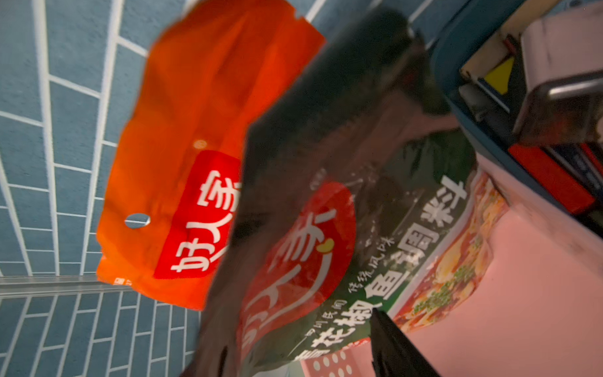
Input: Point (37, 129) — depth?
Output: 22 centimeters.
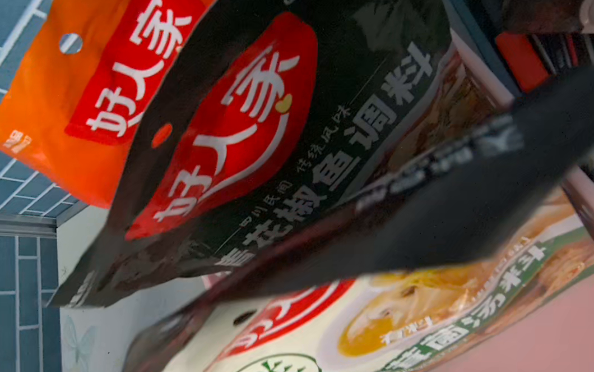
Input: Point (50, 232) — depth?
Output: 70 centimeters.
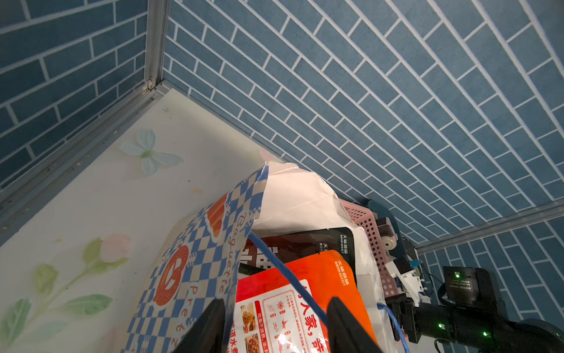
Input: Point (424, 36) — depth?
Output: 42 centimeters.
